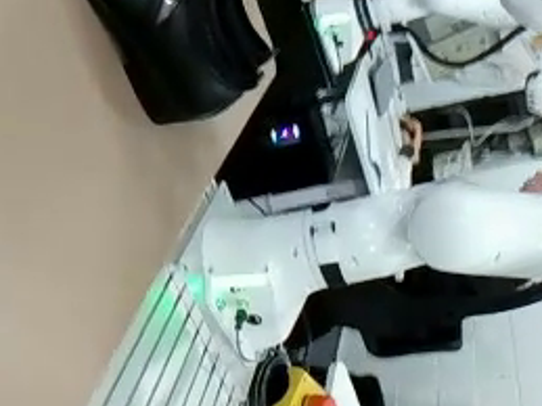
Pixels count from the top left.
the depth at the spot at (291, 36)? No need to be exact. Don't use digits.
one hundred ninety-eight centimetres
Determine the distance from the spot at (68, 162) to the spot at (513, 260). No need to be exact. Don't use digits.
fifty-six centimetres
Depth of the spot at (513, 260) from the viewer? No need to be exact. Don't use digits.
eighty-seven centimetres
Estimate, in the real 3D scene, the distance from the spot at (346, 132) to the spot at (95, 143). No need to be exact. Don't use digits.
one hundred fifty-two centimetres
